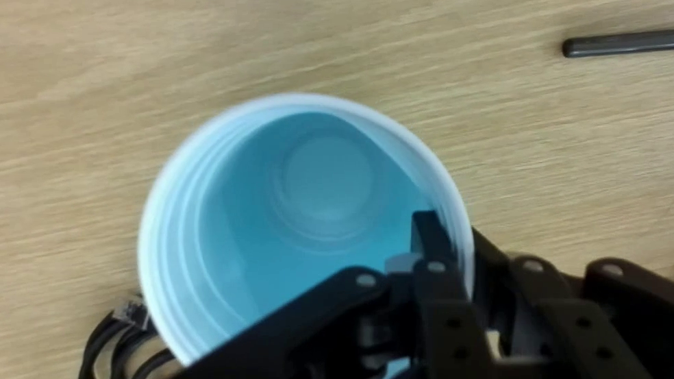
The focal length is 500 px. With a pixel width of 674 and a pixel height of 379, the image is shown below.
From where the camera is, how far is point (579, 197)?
0.27 metres

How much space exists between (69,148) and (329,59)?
0.442 ft

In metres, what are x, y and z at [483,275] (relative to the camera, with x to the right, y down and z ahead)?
(0.038, 0.023, 0.130)

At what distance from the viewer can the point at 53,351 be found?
28.2cm

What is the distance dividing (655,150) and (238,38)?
0.22m

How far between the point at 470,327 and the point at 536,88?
0.620 feet

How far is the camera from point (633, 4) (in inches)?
9.48

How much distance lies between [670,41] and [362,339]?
222 millimetres

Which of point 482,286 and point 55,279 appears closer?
point 482,286

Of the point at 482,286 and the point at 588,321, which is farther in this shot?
the point at 482,286

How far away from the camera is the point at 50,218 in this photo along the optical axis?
0.26 m

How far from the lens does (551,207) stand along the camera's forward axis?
10.52 inches

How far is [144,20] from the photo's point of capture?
23.6cm

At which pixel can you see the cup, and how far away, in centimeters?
(311,208), 24.1 centimeters

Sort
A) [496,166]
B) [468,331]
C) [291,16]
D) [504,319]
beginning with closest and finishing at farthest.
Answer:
[468,331] < [504,319] < [291,16] < [496,166]

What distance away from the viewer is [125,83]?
0.24 meters

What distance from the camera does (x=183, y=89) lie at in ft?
0.81

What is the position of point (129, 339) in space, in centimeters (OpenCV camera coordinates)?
(-10.6, 7.7, 26.1)
